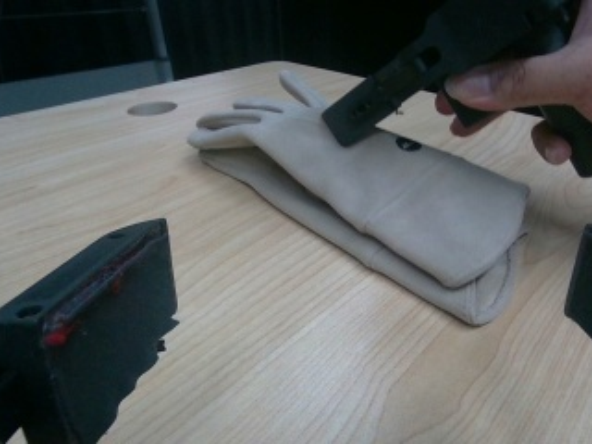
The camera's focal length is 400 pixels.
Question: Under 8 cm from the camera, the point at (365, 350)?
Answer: no

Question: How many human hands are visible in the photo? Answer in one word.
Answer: One

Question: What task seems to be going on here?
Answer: Someone seems to be using a black handheld tool to handle a pair of beige gloves on a table.

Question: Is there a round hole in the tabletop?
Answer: Yes, there is a round hole near the far edge of the table.

